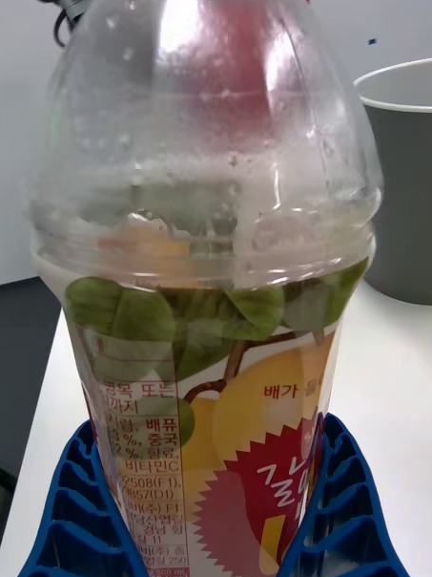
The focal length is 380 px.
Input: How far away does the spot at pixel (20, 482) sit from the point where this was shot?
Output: 0.336 meters.
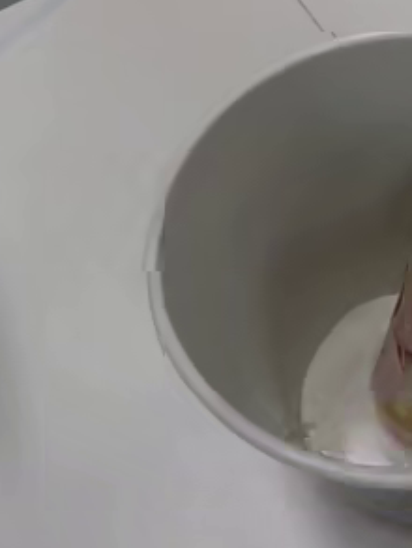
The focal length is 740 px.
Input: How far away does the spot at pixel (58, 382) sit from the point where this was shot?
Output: 0.562 meters.
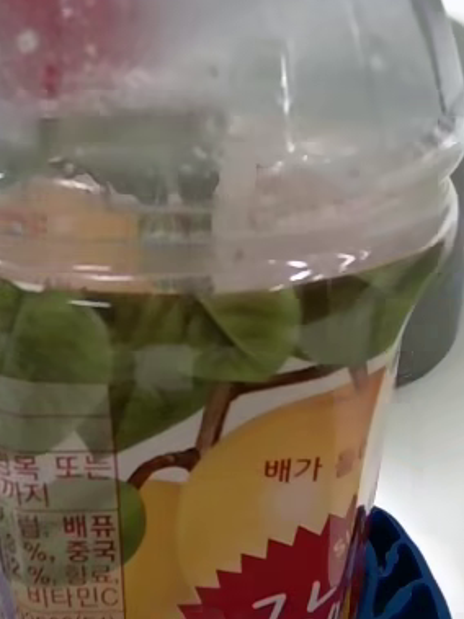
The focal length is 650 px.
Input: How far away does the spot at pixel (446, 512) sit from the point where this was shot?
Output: 0.448 meters.
